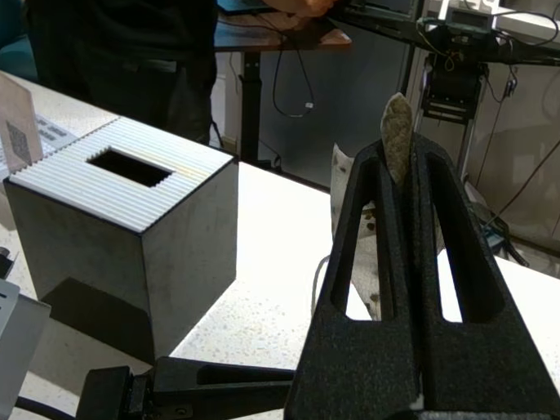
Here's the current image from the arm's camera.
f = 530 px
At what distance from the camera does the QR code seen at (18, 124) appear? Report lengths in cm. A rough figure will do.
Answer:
About 57 cm
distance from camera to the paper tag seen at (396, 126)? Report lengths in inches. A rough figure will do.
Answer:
About 5 in
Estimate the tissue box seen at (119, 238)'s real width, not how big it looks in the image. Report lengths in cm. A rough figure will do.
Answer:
About 22 cm
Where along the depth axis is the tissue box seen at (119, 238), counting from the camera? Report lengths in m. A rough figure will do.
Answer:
About 0.39 m
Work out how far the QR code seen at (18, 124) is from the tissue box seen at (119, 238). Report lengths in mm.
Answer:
About 279 mm
